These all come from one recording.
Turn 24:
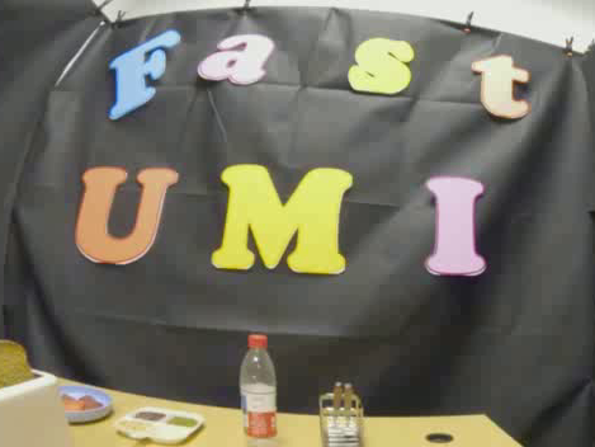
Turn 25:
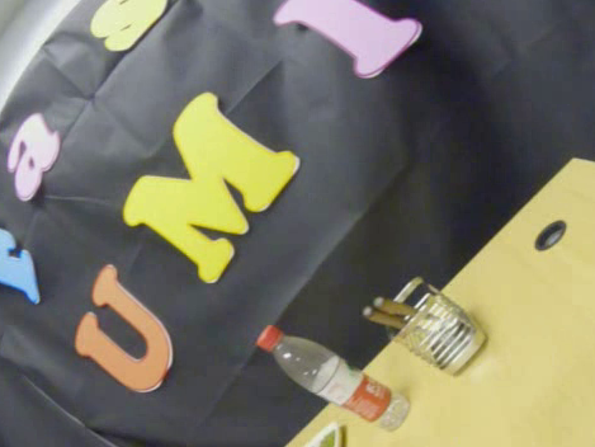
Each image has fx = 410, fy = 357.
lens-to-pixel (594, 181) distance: 50.1 cm
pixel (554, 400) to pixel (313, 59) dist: 77.9 cm
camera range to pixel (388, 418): 46.8 cm
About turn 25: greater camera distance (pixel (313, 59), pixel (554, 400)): Pixel (313, 59)
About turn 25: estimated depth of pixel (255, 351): 90.5 cm
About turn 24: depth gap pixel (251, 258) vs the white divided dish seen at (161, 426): 39.7 cm
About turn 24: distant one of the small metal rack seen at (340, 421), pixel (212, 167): Pixel (212, 167)
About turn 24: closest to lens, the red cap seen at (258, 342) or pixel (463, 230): The red cap seen at (258, 342)
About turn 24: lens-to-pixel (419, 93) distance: 114.5 cm
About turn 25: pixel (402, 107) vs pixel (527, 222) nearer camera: Pixel (527, 222)
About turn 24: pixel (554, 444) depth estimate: 79.9 cm
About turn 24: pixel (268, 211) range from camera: 110.0 cm
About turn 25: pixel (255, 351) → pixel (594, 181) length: 79.9 cm
